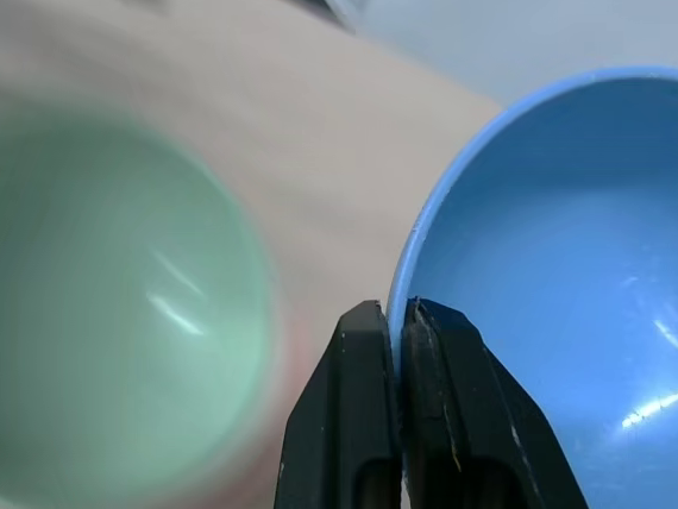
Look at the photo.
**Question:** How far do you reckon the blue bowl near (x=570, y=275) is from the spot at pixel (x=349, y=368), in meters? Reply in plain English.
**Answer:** The blue bowl near (x=570, y=275) and the spot at pixel (x=349, y=368) are 0.089m apart.

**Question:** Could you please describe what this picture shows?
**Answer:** A close-up view shows a black gripper at the rim of a shiny blue bowl, with a blurry green bowl to the left and a pale beige surface below.

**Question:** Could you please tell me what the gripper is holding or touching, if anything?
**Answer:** The gripper is holding the rim of a blue bowl.

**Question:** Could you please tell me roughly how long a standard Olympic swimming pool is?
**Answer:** 50 metres

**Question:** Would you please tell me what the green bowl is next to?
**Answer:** The green bowl is next to a blue bowl.

